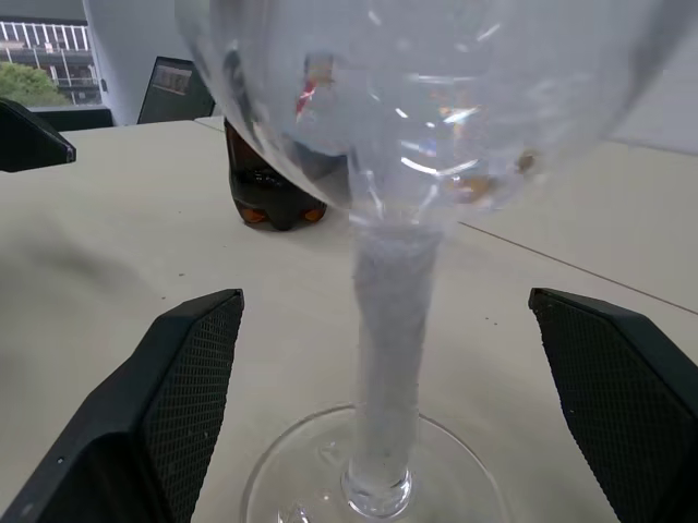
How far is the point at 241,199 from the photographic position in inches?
10.40

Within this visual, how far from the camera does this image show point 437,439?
0.416 ft

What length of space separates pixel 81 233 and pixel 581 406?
0.956 feet

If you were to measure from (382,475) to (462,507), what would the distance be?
0.022 meters

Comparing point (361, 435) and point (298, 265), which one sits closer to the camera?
point (361, 435)

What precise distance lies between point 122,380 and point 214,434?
24 millimetres

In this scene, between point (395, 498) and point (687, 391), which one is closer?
point (687, 391)

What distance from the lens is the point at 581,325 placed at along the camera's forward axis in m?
0.082

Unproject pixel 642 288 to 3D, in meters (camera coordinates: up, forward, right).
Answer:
(-0.014, 0.214, 0.152)

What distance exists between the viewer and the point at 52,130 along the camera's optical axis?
7.50 inches

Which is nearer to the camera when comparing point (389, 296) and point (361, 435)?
point (389, 296)

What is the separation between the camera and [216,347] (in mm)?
83

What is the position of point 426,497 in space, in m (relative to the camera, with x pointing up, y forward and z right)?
(-0.063, 0.112, 0.022)

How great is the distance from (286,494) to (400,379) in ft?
0.178

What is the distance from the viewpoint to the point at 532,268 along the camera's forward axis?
233mm

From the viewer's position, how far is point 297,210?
0.876ft

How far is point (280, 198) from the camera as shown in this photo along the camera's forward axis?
0.853ft

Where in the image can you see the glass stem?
[388,327]
